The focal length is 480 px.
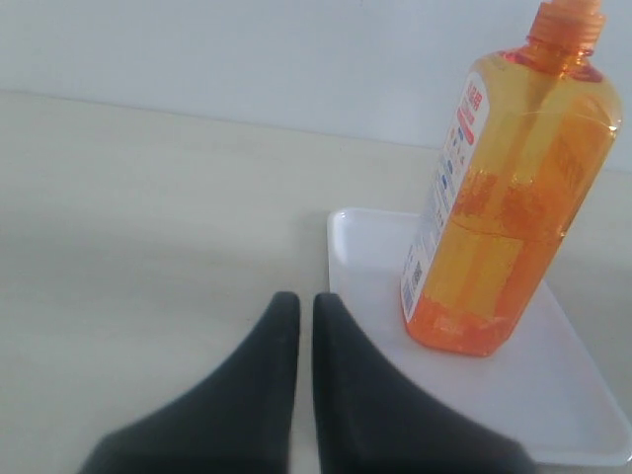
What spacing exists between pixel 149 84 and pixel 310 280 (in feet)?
1.344

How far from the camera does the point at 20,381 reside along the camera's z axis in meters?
0.303

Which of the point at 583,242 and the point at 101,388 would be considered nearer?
the point at 101,388

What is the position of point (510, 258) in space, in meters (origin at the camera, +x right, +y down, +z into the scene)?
(0.125, 0.028, 0.313)

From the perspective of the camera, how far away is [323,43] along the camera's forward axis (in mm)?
627

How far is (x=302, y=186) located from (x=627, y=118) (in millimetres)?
465

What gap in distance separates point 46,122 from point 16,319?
0.351 meters

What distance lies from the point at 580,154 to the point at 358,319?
198 millimetres

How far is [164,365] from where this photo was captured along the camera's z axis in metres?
0.327

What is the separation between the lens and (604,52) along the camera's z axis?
2.024 feet

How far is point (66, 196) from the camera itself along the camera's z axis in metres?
0.481

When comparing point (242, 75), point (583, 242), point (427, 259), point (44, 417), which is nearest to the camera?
point (44, 417)

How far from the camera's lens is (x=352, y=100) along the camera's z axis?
67.0 centimetres

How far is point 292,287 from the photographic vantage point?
410 mm

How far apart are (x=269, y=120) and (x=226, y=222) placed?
258 mm

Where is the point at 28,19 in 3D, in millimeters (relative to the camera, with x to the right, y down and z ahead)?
(-365, -250, 627)

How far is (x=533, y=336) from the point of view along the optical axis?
0.396 metres

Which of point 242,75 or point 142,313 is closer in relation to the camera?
point 142,313

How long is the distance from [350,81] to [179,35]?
229mm

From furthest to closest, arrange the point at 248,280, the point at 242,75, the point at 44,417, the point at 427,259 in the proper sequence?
1. the point at 242,75
2. the point at 248,280
3. the point at 427,259
4. the point at 44,417

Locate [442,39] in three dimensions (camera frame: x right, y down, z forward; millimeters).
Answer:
(162, -221, 617)

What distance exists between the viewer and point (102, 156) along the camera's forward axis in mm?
557

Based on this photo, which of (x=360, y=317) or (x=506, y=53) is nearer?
(x=506, y=53)
